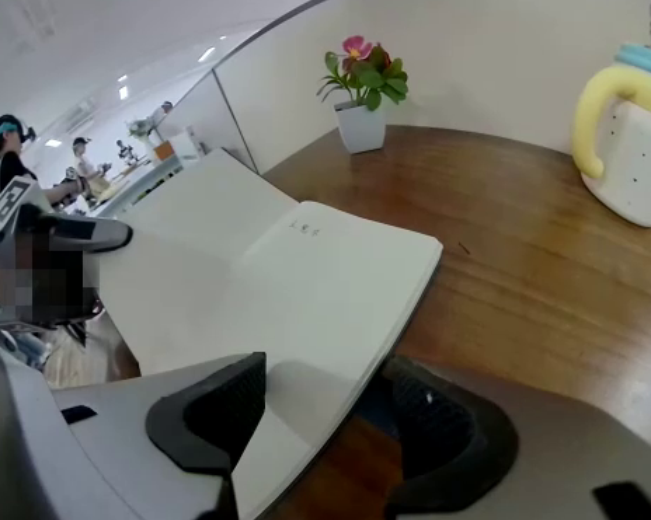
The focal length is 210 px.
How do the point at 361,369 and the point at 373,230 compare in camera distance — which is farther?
the point at 373,230

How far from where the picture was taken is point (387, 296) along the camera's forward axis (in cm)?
11.8

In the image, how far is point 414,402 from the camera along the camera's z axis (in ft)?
0.232

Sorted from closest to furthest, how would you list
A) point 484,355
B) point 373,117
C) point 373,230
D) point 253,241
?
point 484,355 < point 373,230 < point 253,241 < point 373,117

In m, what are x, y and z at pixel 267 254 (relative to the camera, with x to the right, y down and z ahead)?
(-0.048, -0.004, 0.169)

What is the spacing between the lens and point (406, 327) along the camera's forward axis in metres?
0.116

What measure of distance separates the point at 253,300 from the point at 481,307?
0.148 meters

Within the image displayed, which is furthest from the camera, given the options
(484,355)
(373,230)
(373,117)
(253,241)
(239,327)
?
(373,117)

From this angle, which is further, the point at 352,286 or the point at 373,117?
the point at 373,117

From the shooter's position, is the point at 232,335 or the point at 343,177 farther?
the point at 343,177

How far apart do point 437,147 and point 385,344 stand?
0.878 ft

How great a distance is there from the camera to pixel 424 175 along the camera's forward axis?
21.1 cm

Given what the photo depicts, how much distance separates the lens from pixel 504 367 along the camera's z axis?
0.084 meters

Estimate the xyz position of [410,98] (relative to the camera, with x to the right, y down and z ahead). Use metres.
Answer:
(0.144, -0.273, 0.291)

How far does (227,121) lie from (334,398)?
3.119 feet

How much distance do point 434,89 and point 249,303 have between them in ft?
1.278

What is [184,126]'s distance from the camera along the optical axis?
1047 millimetres

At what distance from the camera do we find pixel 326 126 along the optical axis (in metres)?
0.450

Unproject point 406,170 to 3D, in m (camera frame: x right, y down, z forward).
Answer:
(0.095, -0.105, 0.227)

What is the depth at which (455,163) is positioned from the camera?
21.4cm

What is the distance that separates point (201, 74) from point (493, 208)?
39.69 inches

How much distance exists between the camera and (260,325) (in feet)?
0.423
